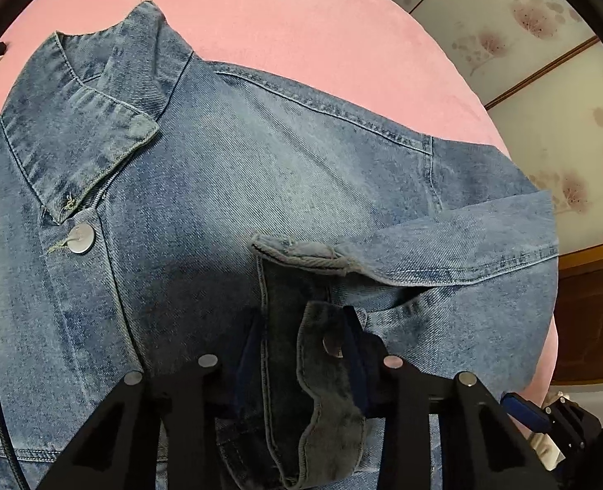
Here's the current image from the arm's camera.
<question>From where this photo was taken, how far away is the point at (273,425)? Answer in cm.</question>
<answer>approx. 10.7 cm</answer>
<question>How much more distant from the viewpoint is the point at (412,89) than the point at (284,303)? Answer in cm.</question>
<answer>approx. 11.2 cm</answer>
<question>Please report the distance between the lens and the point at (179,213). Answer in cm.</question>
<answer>approx. 11.4 cm</answer>
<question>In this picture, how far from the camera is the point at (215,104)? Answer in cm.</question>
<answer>approx. 13.1 cm</answer>
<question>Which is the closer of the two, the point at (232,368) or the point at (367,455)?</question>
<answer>the point at (232,368)</answer>
